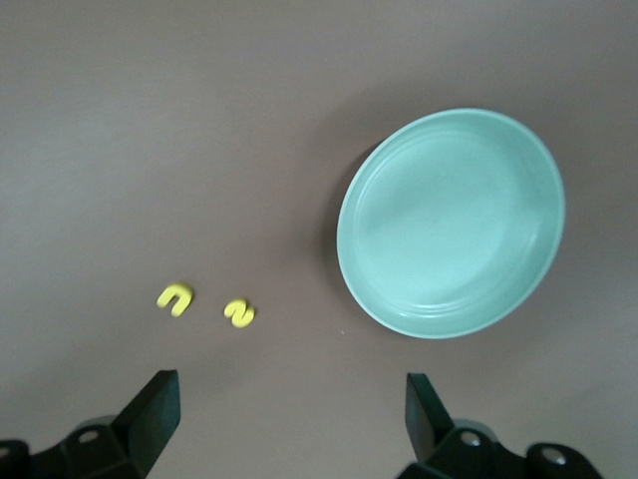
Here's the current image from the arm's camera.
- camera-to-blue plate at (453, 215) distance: 0.340 m
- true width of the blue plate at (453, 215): 0.199 m
